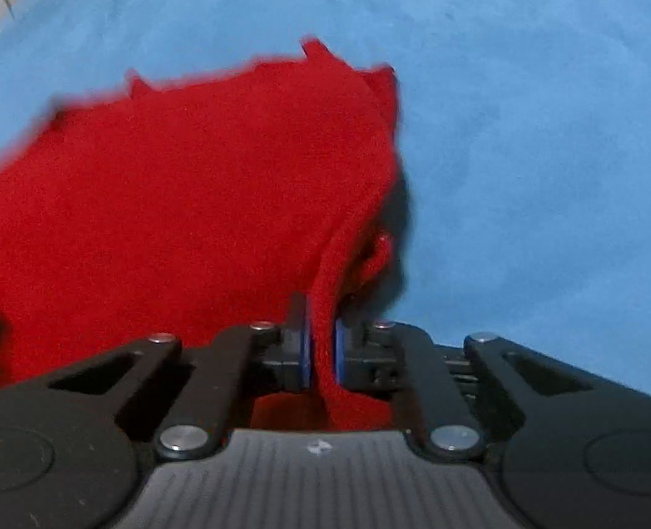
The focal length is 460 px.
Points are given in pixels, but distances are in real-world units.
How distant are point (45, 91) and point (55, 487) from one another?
1.795 feet

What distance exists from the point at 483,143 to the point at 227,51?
25.3 cm

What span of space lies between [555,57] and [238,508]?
0.298 metres

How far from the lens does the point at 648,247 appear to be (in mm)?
163

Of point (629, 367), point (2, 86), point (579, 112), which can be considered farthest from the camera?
point (2, 86)

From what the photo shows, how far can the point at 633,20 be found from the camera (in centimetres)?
24.4

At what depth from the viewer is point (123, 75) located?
0.397 m

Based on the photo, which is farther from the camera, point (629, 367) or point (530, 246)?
point (530, 246)

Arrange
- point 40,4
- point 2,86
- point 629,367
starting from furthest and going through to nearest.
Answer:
point 40,4
point 2,86
point 629,367

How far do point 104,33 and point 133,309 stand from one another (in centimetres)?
51.8

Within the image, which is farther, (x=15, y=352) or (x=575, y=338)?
(x=15, y=352)

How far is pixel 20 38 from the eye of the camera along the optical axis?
0.694 m

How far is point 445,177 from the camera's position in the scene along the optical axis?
0.707 ft

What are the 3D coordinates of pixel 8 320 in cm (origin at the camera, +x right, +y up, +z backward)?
(-16.3, -3.5, -19.6)

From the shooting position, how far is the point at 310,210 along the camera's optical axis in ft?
0.606

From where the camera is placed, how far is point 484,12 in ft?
0.981

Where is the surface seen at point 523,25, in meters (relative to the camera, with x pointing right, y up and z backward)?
(0.145, 0.167, -0.275)

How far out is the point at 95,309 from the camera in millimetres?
188

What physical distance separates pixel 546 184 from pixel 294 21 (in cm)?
28.0

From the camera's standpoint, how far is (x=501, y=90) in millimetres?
242

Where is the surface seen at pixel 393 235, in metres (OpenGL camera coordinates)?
(0.030, 0.013, -0.201)

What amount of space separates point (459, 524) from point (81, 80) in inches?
20.84

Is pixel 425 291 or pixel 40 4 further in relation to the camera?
pixel 40 4
